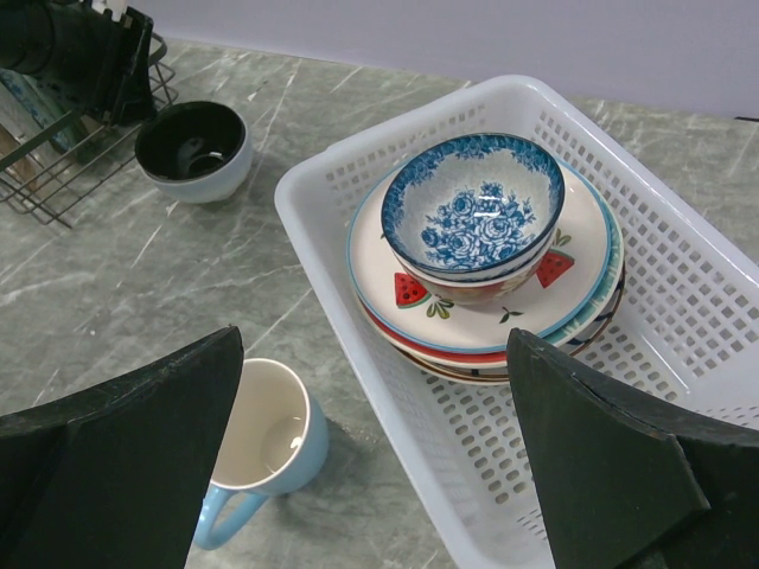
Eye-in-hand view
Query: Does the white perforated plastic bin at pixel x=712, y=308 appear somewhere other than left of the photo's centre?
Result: Yes
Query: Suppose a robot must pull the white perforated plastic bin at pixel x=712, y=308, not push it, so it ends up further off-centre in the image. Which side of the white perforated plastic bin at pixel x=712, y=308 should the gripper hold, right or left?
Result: Right
